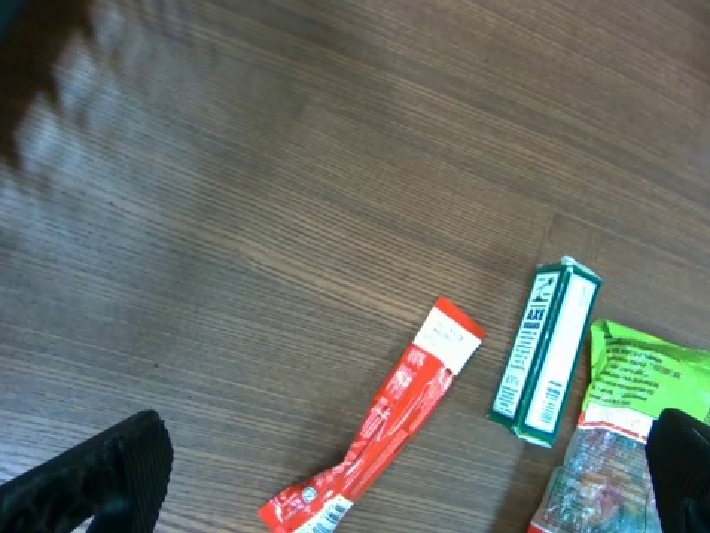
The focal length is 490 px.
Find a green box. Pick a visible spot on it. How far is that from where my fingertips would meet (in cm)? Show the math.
Where the fingertips would meet: pixel (407, 437), depth ≈ 9.5 cm
Green box: pixel (532, 398), depth ≈ 24.9 cm
Forward = object depth - fingertip depth = 24.9 - 9.5 = 15.4 cm
Right of the fingertips ≈ 6.3 cm
Down from the fingertips ≈ 3.4 cm
Distance = √(forward² + right² + down²) = √(15.4² + 6.3² + 3.4²) = 17.0 cm
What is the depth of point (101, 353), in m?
0.229
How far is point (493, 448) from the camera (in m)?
0.276
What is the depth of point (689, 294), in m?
0.325
